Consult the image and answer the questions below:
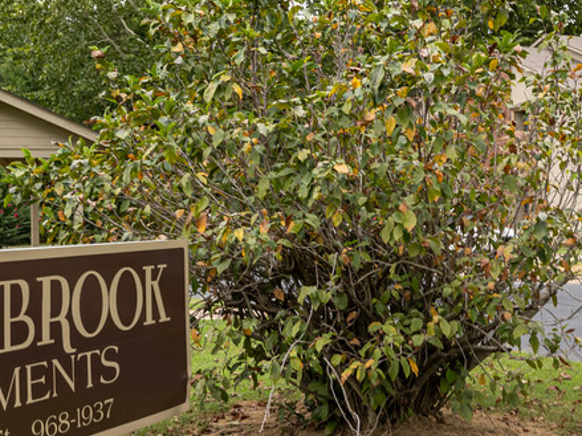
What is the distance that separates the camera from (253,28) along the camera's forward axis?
5708 mm

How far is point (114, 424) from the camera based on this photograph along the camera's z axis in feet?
13.3

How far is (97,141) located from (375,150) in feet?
7.32

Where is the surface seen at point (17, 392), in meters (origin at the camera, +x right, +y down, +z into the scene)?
(-1.04, 0.67, 3.56)

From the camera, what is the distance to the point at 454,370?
18.7 feet

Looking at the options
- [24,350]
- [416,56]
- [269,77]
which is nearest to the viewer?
[24,350]

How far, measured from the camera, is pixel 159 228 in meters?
5.77

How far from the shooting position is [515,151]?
536 centimetres

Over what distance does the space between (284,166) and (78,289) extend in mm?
1588

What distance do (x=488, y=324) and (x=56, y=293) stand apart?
276cm

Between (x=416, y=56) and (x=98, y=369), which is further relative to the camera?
(x=416, y=56)

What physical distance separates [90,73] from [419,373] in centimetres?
2590

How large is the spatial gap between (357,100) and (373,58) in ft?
0.99

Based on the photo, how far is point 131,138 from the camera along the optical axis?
19.0 feet

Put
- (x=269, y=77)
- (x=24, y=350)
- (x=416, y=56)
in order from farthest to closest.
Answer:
(x=269, y=77), (x=416, y=56), (x=24, y=350)

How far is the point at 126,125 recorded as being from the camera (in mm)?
6001

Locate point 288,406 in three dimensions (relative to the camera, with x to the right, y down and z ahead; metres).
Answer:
(-0.01, 1.32, 6.31)

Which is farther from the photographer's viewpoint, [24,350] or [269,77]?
[269,77]

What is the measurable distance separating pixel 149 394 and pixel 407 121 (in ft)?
6.16

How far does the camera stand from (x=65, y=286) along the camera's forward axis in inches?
148

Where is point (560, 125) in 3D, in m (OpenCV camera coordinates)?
(1.78, -0.62, 5.73)

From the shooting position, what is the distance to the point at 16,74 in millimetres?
40052

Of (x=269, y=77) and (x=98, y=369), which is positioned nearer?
(x=98, y=369)
